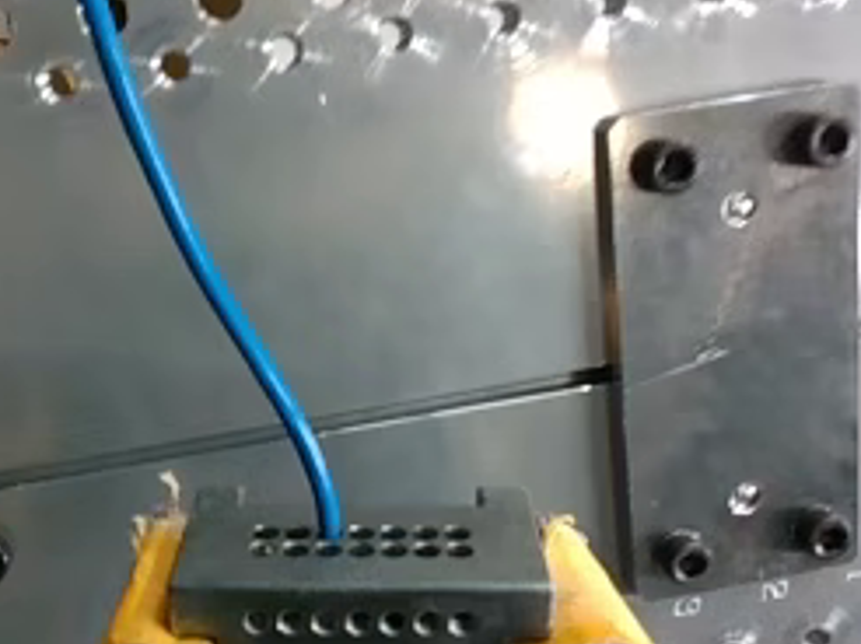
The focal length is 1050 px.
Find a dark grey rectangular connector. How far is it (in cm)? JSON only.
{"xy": [414, 593], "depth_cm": 10.9}
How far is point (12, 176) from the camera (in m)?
0.189
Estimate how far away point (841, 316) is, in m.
0.213
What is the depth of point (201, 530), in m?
0.119
